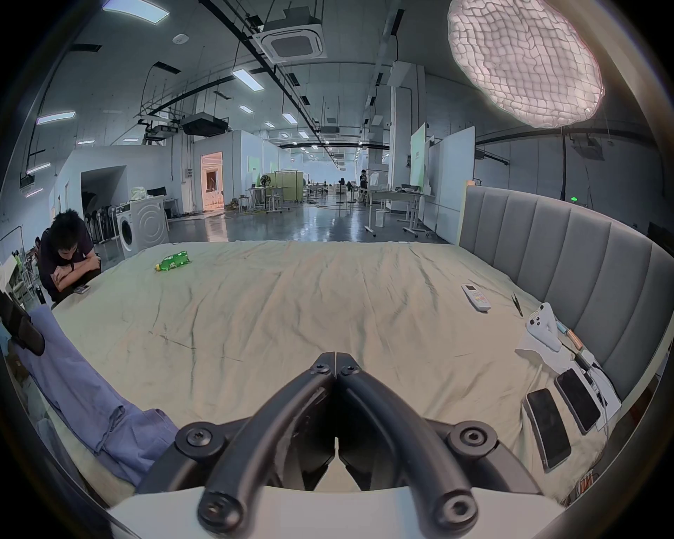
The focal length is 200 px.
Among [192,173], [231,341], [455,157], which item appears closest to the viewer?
[231,341]

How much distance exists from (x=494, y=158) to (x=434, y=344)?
9.831 metres

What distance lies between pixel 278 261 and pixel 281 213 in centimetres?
502.8

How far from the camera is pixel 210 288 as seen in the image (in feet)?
1.724

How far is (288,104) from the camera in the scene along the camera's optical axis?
208.77 inches

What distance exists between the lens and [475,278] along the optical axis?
0.622 metres

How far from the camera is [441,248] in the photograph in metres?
0.945

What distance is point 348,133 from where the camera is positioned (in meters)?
6.451

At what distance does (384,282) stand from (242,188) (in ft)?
22.931

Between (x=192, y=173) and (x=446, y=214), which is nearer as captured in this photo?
(x=446, y=214)

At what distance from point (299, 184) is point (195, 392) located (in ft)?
22.922

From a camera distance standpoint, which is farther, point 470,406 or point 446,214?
point 446,214

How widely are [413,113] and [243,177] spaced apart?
5865 millimetres

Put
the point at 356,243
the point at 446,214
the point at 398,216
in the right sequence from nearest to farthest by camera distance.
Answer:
the point at 356,243, the point at 446,214, the point at 398,216

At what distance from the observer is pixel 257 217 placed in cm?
475.8

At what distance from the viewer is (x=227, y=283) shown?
0.563 m

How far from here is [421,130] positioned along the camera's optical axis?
3.049 meters

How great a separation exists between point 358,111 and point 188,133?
6245 millimetres

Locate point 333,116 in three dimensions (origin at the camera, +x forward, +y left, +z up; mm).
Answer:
(6167, 153, 5845)

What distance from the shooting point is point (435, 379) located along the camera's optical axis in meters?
0.276

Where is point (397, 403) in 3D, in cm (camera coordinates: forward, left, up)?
(6.1, -2.2, -4.9)

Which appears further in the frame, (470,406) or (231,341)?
(231,341)

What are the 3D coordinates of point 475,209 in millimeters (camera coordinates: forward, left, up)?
(816, -692, 303)
